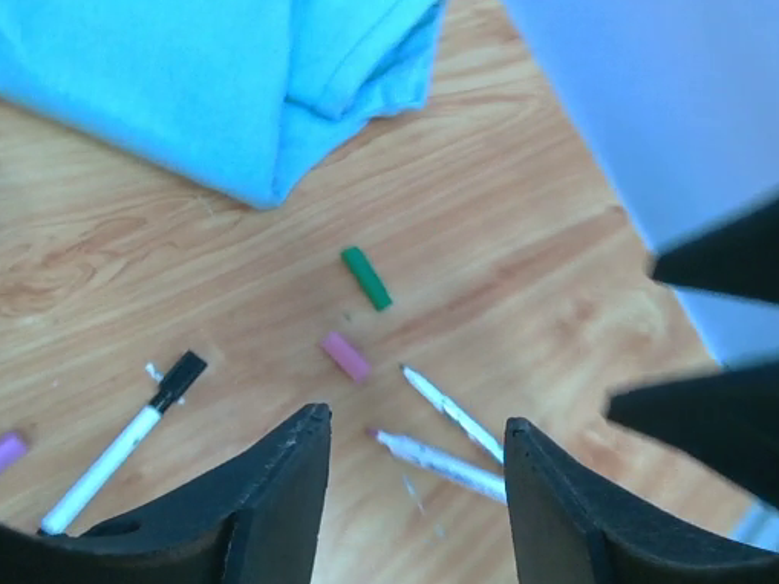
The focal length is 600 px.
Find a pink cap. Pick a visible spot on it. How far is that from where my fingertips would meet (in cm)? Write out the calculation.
Where the fingertips would meet: at (415, 427), depth ~ 14.9 cm
Pink cap: at (335, 346), depth ~ 33.8 cm
Forward = object depth - fingertip depth = 33.8 - 14.9 = 18.9 cm
Right of the fingertips ~ -4.6 cm
Down from the fingertips ~ -2.2 cm
Straight-line distance = sqrt(forward**2 + right**2 + down**2) = sqrt(18.9**2 + (-4.6)**2 + (-2.2)**2) = 19.6 cm
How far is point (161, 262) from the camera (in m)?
0.313
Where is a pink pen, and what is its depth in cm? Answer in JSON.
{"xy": [8, 447], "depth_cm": 25.4}
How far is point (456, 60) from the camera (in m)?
0.448
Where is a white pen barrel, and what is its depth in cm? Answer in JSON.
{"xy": [97, 476], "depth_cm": 26.8}
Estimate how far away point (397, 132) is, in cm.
40.5
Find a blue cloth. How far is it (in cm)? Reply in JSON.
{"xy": [233, 83], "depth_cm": 32.5}
